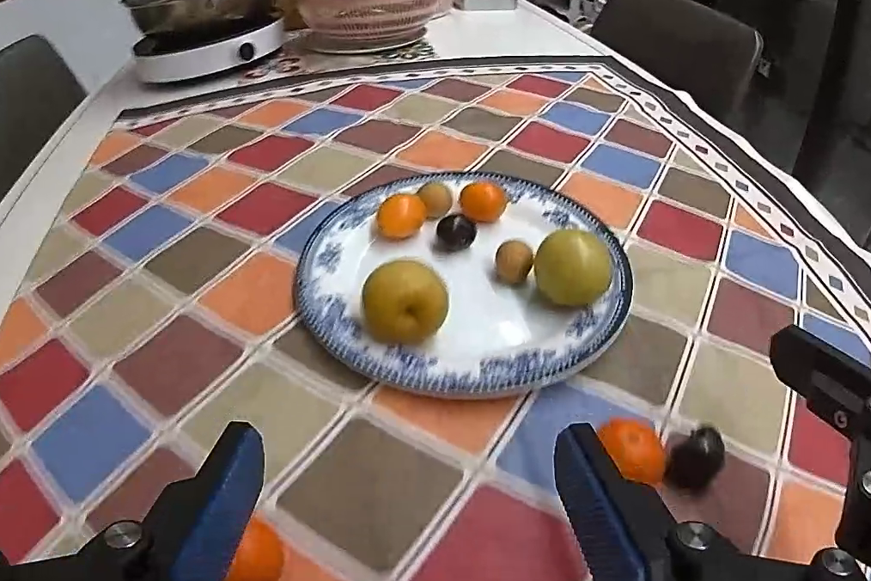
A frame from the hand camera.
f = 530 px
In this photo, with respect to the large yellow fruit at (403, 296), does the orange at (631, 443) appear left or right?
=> Right
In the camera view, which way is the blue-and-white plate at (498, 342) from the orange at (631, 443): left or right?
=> Left
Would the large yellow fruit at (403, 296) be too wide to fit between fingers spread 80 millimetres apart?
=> No
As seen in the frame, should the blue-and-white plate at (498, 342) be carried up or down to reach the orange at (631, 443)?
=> Down
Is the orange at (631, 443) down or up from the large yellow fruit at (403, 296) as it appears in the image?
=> Down
